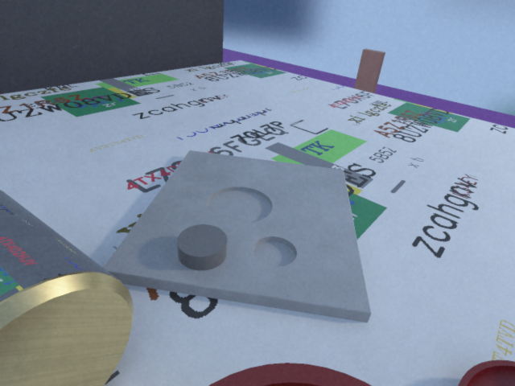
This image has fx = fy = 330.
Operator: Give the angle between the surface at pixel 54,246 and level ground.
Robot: 37°
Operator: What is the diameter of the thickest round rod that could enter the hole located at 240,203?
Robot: 5.2 cm
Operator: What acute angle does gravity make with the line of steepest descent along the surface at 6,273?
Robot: 85°
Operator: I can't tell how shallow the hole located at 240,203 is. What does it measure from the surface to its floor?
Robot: 0.4 cm
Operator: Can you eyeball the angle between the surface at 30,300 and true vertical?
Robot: 45°
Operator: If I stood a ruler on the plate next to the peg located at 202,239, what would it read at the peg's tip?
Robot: 1.1 cm
